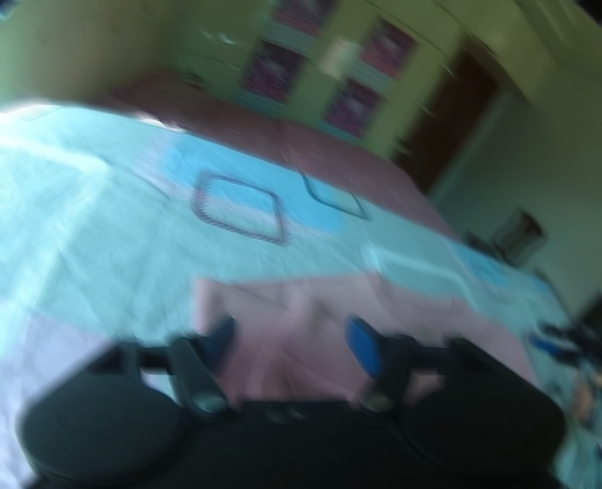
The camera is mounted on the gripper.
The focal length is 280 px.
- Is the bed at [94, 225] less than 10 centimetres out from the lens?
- no
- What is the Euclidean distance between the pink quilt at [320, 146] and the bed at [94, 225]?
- 141.8 centimetres
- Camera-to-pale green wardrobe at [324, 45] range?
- 177.1 centimetres
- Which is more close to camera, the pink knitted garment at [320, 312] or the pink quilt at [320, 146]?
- the pink knitted garment
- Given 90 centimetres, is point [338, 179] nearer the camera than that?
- no
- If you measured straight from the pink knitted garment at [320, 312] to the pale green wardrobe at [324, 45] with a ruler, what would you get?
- 231.2 centimetres
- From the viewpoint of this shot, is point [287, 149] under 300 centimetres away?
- yes
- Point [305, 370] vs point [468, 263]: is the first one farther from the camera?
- no
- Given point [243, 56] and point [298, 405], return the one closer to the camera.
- point [298, 405]
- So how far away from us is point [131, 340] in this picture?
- 8.7 centimetres
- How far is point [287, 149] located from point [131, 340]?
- 133.5 centimetres
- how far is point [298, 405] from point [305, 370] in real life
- 14.1 centimetres
